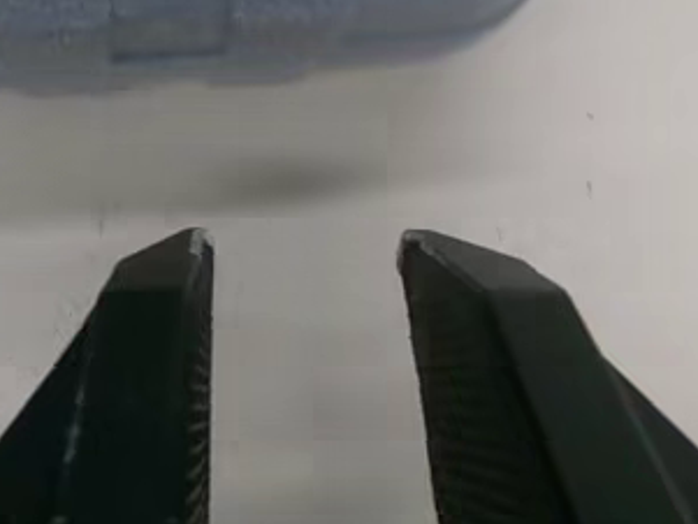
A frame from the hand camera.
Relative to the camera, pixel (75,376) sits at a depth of 6.9 centimeters.
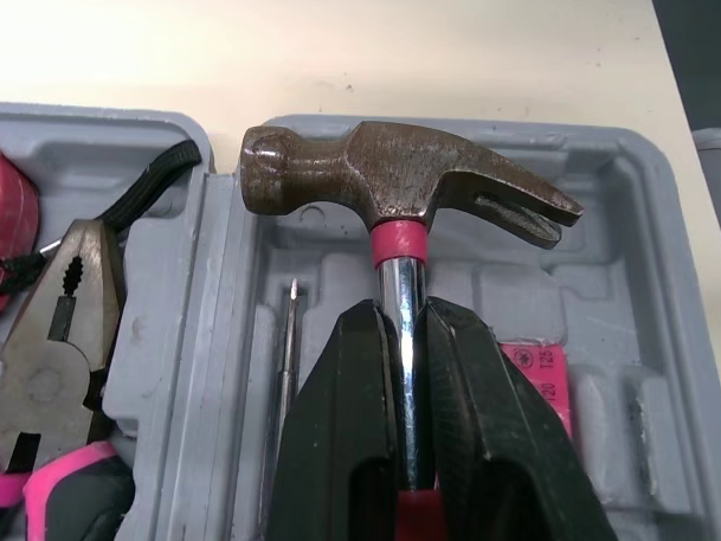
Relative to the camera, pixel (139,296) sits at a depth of 11.2 centimeters.
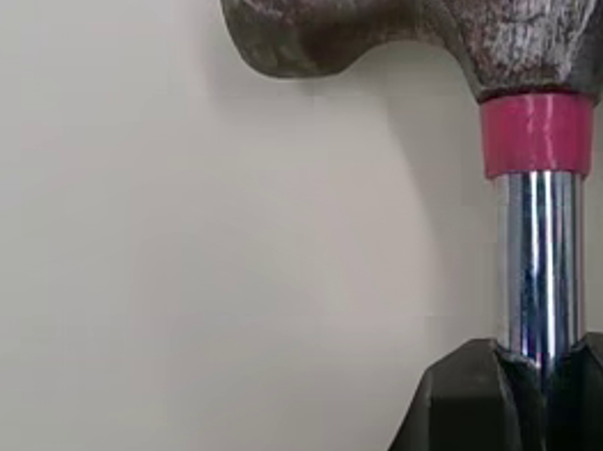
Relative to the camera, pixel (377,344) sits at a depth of 11.2 centimeters.
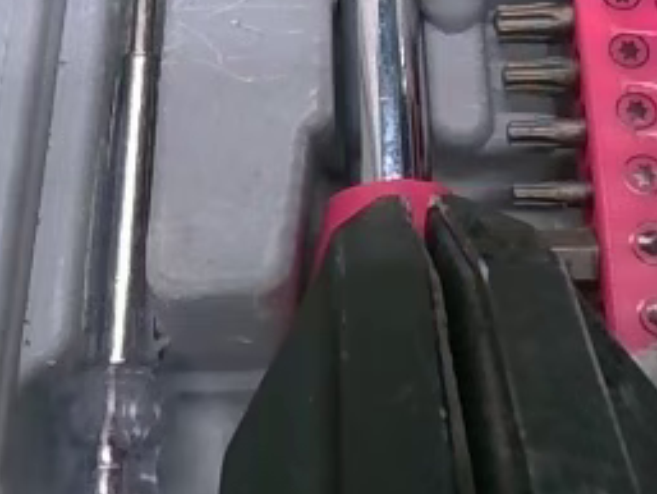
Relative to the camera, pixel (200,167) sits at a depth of 10.6 centimeters.
